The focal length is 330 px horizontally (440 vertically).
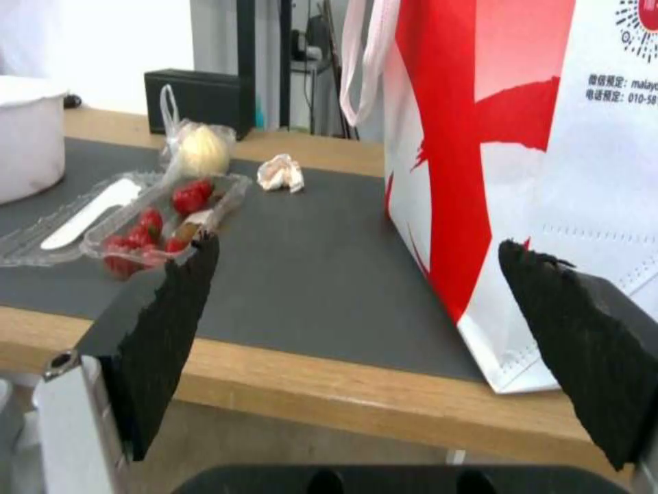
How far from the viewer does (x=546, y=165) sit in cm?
21.2

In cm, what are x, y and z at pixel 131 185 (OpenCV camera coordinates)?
(-26.6, -6.1, 44.3)

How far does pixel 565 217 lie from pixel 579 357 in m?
0.172

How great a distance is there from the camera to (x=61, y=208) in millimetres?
411

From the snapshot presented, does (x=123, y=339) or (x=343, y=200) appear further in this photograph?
(x=343, y=200)

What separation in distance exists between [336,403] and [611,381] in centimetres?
20.5

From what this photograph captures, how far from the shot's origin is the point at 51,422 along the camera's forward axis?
0.201 feet

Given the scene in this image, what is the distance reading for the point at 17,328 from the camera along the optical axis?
0.887 ft

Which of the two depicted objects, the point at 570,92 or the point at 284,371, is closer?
the point at 570,92

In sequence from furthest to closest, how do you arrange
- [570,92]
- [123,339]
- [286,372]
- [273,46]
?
[273,46] → [286,372] → [570,92] → [123,339]

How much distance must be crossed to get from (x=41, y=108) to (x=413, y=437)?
514 mm

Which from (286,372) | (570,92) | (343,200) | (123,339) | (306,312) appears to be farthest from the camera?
(343,200)

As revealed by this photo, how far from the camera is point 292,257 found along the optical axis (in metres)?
0.383

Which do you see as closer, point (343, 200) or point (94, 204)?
point (94, 204)

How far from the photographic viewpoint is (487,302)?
9.90 inches

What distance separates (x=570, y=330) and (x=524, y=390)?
220 mm

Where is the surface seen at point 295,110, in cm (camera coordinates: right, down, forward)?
(-21.3, -59.7, 196.1)

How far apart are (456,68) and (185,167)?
41.8 centimetres

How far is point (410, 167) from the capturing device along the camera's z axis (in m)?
0.301

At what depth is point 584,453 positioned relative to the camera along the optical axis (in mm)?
255

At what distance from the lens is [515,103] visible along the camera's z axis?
0.690 feet

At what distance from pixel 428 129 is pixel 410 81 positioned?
36mm

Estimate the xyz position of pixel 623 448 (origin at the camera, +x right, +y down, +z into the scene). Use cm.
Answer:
(6.5, 3.4, 7.4)
